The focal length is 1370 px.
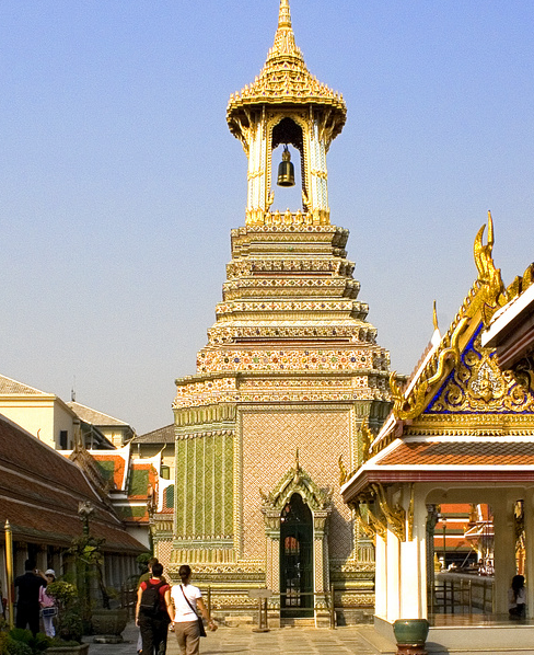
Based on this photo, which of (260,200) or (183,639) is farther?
(260,200)

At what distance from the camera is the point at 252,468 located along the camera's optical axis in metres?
29.3

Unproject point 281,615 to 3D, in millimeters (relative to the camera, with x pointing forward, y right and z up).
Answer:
(28342, 307, -5949)

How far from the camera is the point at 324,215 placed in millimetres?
32973

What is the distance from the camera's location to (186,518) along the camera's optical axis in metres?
30.2

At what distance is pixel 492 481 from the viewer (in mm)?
19183

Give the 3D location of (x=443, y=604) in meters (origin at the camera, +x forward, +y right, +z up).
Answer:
(28.18, 3.65, -5.70)

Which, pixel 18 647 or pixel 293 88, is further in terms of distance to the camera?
pixel 293 88

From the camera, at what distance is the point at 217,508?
29488 mm

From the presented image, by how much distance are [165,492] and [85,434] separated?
1569 cm

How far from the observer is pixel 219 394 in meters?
29.9

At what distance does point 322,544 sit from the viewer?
93.4 ft

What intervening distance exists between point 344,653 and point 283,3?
20156 mm

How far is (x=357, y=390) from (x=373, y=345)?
1.68 m

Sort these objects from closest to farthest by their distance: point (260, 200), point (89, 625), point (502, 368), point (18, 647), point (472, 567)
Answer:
point (502, 368), point (18, 647), point (89, 625), point (260, 200), point (472, 567)

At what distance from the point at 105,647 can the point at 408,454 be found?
293 inches

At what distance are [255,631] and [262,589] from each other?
169cm

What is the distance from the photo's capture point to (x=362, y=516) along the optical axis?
2548cm

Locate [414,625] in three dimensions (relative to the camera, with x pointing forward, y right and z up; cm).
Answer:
(1908, 206, -417)

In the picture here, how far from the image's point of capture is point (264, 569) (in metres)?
28.7

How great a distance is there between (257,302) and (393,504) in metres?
11.2

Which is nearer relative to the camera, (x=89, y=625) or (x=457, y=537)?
(x=89, y=625)

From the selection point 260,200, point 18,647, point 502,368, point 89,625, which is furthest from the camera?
point 260,200
